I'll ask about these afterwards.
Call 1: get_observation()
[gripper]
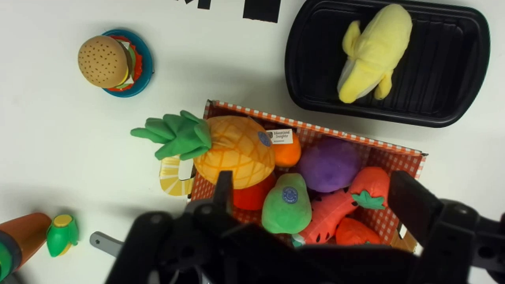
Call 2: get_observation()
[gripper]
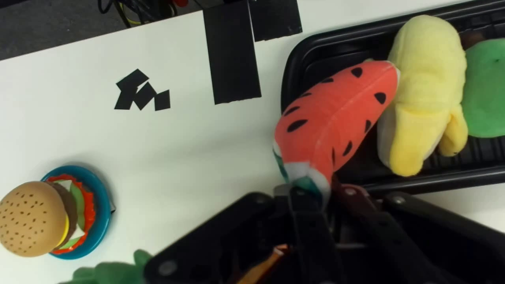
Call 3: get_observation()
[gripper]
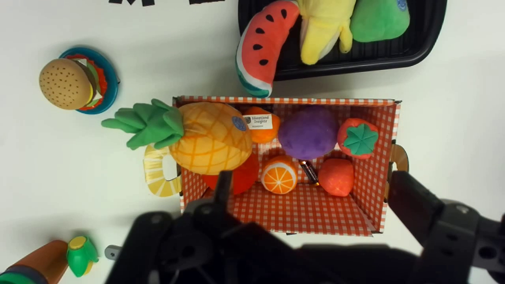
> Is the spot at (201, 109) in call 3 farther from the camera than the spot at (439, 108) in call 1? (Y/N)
N
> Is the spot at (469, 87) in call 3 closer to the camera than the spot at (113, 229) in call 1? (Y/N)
Y
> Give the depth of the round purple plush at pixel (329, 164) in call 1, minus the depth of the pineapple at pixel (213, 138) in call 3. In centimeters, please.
7.5cm
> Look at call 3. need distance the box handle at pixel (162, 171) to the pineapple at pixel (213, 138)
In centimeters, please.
about 10.3cm
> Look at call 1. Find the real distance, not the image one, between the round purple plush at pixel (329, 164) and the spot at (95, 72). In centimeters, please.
about 33.2cm
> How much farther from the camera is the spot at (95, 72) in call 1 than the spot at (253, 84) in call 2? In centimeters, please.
8.6cm
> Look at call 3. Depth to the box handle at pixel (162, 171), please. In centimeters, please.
about 36.4cm
